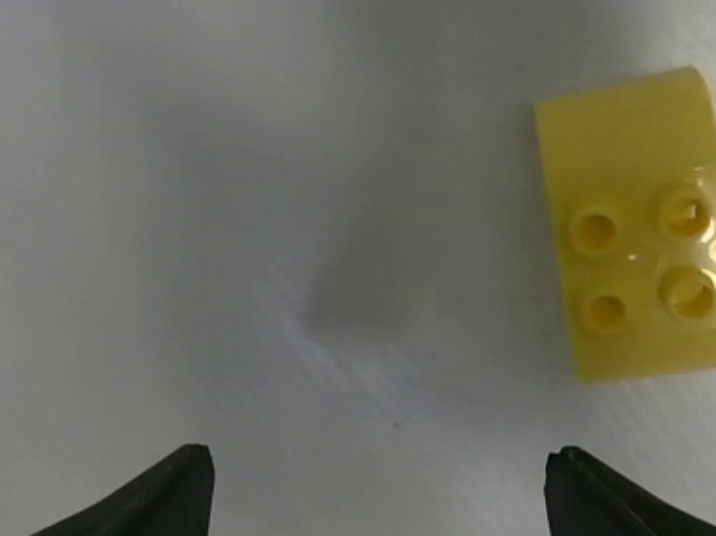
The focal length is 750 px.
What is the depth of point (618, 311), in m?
0.145
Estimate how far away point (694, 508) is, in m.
0.179
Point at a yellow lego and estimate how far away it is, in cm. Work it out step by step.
Position in the image: (631, 163)
Endpoints: (620, 86), (664, 373)
Apparent span = √((664 − 620)² + (373 − 86)²) = 290 px
Actual span ≈ 5.7 cm
Depth = focal length × actual span ÷ apparent span = 750 × 5.7 ÷ 290 = 14.7 cm
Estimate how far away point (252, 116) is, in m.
0.162
